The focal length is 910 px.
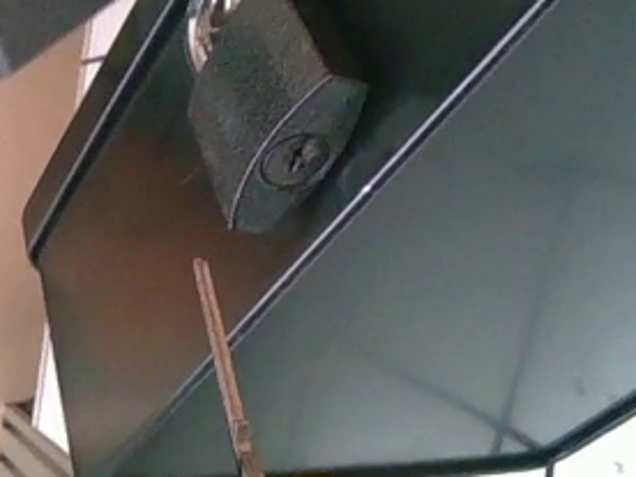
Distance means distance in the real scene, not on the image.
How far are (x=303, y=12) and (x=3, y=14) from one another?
0.298ft

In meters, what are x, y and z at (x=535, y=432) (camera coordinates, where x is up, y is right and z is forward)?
(-0.059, 0.066, 0.284)

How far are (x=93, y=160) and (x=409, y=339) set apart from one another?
8.6cm

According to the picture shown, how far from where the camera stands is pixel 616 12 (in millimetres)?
118

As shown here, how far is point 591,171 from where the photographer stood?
0.498 ft

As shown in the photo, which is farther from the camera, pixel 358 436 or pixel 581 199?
pixel 358 436

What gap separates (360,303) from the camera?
162 mm

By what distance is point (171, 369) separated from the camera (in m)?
0.175

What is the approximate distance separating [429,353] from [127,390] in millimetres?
64

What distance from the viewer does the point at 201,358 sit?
0.545 ft

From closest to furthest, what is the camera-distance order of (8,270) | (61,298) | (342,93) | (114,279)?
(342,93) < (114,279) < (61,298) < (8,270)

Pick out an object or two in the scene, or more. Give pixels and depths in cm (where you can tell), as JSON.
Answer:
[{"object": "padlock", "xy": [273, 114], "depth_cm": 13.1}, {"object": "key", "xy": [231, 388]}]

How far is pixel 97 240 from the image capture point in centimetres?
20.8

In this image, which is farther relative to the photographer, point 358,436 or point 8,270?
point 8,270

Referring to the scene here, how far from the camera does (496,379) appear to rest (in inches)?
8.88

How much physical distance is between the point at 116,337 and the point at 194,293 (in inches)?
1.42

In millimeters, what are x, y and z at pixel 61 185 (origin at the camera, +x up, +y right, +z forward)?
(13, -65, 225)

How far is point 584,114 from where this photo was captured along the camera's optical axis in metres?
0.136
